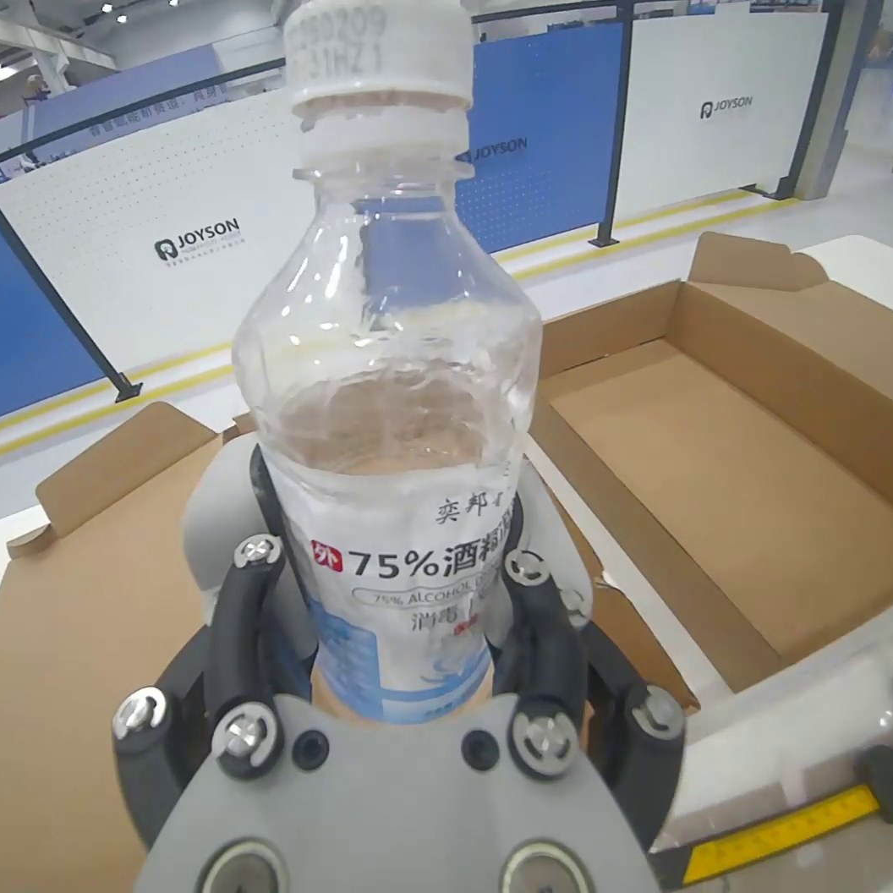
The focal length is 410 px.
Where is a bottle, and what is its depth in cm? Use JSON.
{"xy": [386, 361], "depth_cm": 6.9}
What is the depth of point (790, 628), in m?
0.236
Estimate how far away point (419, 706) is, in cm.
11.3
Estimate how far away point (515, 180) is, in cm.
208.6
